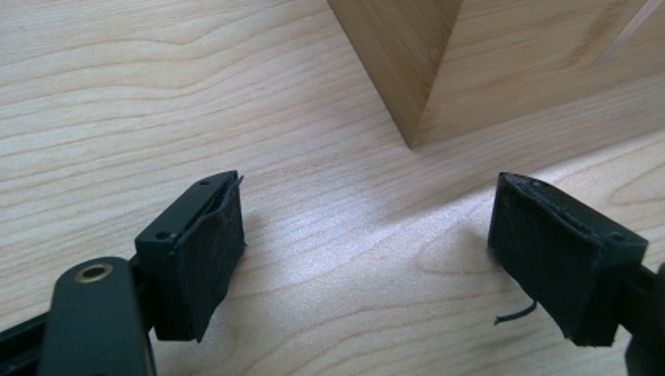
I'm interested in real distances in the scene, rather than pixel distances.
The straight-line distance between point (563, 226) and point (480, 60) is 4.6 cm.
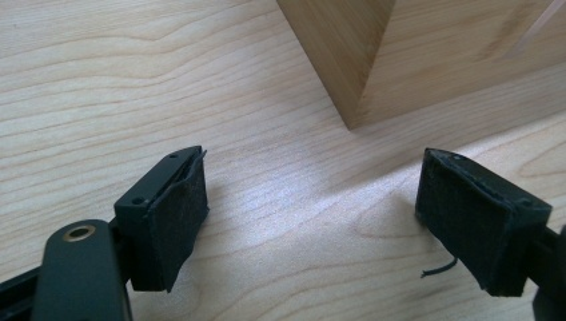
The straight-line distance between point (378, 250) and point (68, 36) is 17.1 cm.
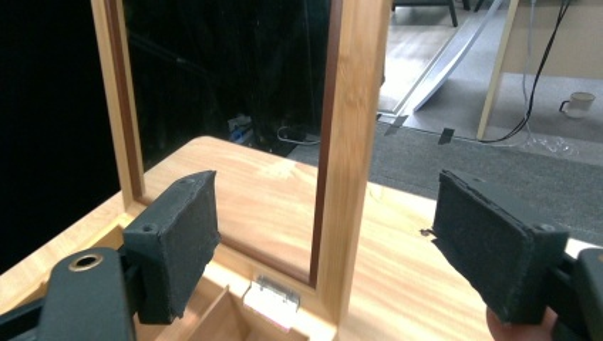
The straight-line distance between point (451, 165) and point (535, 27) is 56.7 cm.
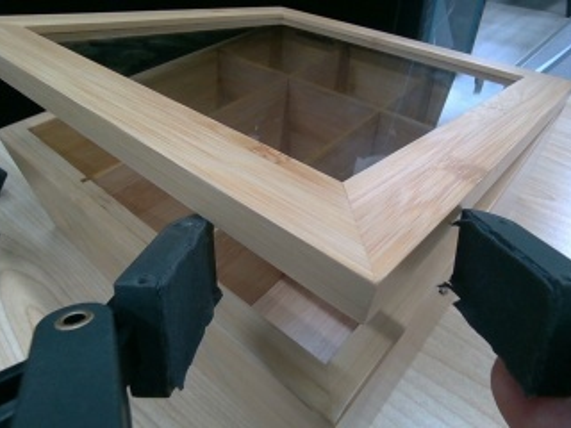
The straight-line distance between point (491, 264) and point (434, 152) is 4.5 cm.
